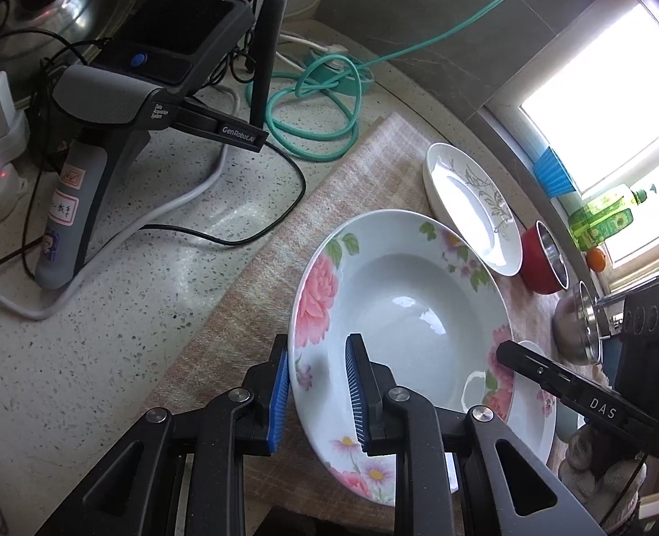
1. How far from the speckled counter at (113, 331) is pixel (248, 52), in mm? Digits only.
267
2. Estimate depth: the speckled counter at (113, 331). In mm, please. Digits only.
139
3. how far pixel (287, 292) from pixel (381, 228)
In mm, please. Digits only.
71
